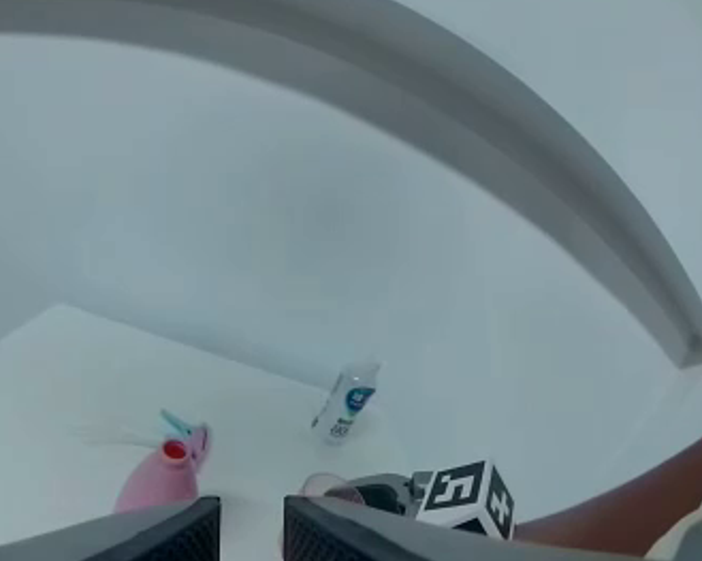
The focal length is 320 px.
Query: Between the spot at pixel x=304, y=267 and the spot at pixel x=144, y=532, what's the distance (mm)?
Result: Approximately 641 millimetres
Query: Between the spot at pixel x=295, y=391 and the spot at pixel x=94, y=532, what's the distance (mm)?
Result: Approximately 641 millimetres
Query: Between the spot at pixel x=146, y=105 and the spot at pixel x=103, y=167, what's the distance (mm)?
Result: Approximately 156 millimetres
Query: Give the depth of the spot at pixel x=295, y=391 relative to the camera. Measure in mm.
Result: Approximately 667 millimetres
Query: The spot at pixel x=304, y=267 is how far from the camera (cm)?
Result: Approximately 69.0 centimetres
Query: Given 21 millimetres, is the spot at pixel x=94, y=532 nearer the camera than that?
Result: No
